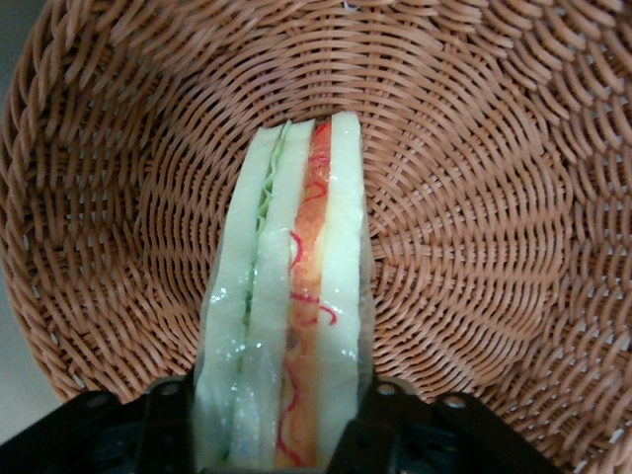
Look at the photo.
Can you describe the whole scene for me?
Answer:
A robot's black gripper is holding a sandwich in clear plastic wrap over a brown woven basket. The sandwich has slices of white bread with green and orange-red fillings between them. A plain greyish surface is visible beyond the basket at the left.
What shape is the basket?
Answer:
Round and bowl-like
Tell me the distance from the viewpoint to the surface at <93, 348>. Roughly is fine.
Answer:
Roughly 192 millimetres from the viewpoint.
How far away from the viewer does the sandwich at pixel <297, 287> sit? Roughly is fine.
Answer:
The sandwich at pixel <297, 287> sits about 121 millimetres away.
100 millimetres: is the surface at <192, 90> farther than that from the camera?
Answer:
yes
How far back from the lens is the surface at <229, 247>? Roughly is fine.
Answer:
About 136 millimetres.
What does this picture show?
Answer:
It shows a plastic-wrapped sandwich held between black gripper fingers above a brown wicker basket.
